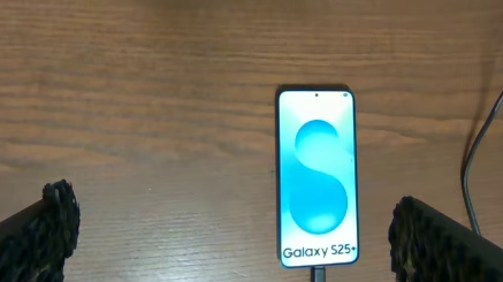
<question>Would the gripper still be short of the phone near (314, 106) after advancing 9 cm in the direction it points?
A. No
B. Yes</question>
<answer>B</answer>
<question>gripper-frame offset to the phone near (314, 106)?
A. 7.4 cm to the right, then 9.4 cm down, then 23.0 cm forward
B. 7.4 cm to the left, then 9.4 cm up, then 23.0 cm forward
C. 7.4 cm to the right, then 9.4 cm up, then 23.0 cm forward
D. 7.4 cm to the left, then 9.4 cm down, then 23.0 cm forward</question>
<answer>A</answer>
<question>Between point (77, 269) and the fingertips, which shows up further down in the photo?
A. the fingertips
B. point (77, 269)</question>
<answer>B</answer>
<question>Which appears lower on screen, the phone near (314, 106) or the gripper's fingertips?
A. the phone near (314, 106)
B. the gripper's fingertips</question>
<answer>B</answer>
